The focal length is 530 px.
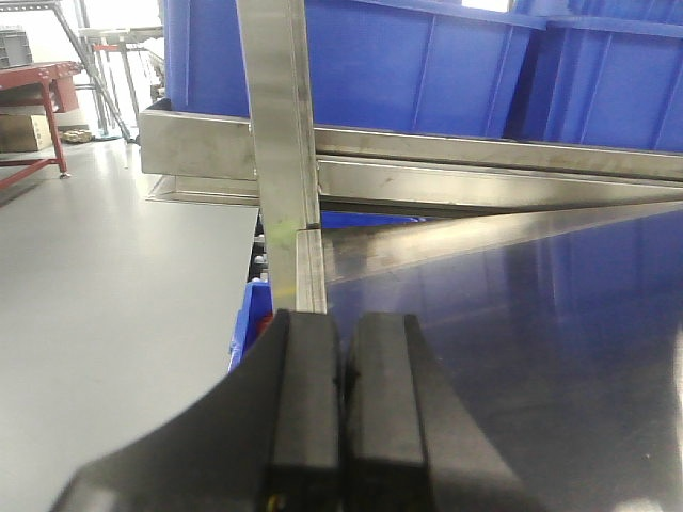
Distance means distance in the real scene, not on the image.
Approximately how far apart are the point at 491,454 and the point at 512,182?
0.55 m

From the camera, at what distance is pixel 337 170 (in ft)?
1.83

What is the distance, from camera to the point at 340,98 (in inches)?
25.77

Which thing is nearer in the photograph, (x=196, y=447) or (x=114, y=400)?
(x=196, y=447)

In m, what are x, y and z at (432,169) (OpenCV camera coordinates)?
(0.111, -0.069, 0.571)

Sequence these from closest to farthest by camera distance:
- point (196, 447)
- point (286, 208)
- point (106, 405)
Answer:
1. point (196, 447)
2. point (286, 208)
3. point (106, 405)

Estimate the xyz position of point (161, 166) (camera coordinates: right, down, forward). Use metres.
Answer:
(-0.188, -0.073, 0.590)

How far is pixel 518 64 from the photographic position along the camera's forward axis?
662 mm

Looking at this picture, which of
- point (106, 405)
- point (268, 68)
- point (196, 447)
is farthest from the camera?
point (106, 405)

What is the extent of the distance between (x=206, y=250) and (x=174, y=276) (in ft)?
0.83

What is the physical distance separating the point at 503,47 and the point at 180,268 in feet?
5.74

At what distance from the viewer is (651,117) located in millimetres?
641

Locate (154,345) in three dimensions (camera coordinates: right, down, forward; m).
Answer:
(-0.547, 0.350, 1.645)

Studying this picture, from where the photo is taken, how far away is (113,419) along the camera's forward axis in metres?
1.34

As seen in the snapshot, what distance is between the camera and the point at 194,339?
1658mm

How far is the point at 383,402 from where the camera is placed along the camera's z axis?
84 mm

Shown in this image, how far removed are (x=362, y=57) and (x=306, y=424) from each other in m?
0.61

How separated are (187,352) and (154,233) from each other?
1.09 meters

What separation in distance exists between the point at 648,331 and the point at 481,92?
15.54 inches

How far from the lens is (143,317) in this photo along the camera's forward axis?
1.80 m

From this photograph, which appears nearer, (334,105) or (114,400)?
(334,105)

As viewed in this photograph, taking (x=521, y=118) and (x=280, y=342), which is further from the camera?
(x=521, y=118)

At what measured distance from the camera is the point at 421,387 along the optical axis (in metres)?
0.09
